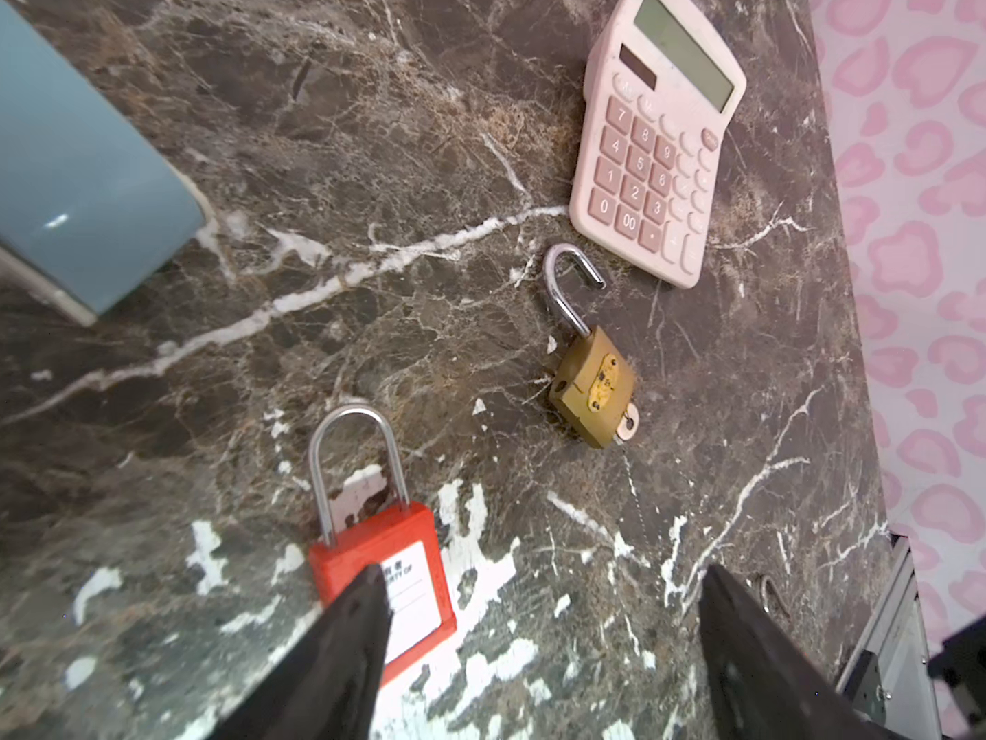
Considering the red padlock at (395, 541) and the brass padlock at (591, 386), the object farther from the gripper's fingertips is the brass padlock.
Considering only the image's vertical axis, the way the pink calculator at (665, 80) lies from the red padlock at (395, 541) is up.
In order to be centred horizontally, the pink calculator at (665, 80) would have to be shifted to the left.
the pink calculator at (665, 80) is the destination; in depth from the camera, the red padlock at (395, 541) goes farther
